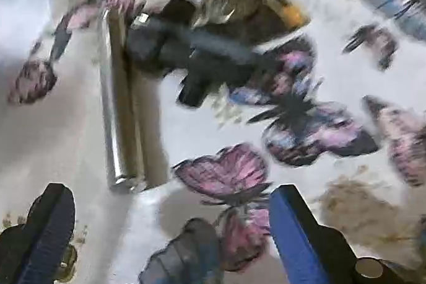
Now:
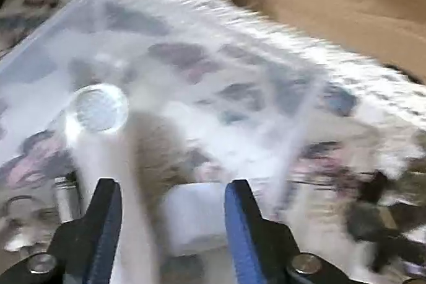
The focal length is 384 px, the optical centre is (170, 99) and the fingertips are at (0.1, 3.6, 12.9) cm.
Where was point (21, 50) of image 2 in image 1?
out of view
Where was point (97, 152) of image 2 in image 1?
out of view
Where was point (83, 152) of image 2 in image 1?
out of view
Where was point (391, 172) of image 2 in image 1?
out of view
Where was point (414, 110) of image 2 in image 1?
out of view
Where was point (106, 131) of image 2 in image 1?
out of view
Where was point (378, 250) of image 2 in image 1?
[192, 82]
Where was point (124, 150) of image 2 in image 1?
out of view
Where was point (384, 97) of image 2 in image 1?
out of view
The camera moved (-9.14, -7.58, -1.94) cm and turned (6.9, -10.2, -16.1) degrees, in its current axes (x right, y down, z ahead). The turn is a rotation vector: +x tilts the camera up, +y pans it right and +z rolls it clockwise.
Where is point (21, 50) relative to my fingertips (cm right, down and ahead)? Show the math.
In image 1: out of view, so can't triangulate
Estimated depth ≈ 20.1 cm
Right of the camera ≈ -8.3 cm
Down from the camera ≈ -2.7 cm
From the fingertips = (right, down, depth) - fingertips = (-8.3, -2.7, 20.1) - (0.1, 3.6, 12.9) = (-8.4, -6.3, 7.2) cm
Is that point where the fingertips would close? no
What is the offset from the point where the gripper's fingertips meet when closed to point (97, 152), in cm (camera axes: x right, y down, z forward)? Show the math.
In image 1: out of view, so can't triangulate
Estimated depth ≈ 20.3 cm
Right of the camera ≈ -4.0 cm
Down from the camera ≈ 2.9 cm
From the fingertips = (right, down, depth) - fingertips = (-4.0, 2.9, 20.3) - (0.1, 3.6, 12.9) = (-4.1, -0.7, 7.4) cm
Is that point where the fingertips would close? no
